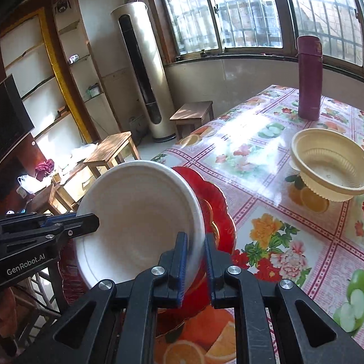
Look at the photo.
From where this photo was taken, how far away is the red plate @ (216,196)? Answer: Maybe 6.8 in.
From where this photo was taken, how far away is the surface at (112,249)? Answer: Maybe 6.2 in.
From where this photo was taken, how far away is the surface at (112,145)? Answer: Maybe 46.0 in.
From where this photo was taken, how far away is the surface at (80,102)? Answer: Maybe 57.7 in.
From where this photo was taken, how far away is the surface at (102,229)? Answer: Maybe 6.4 in.
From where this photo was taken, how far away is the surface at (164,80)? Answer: Maybe 63.9 in.
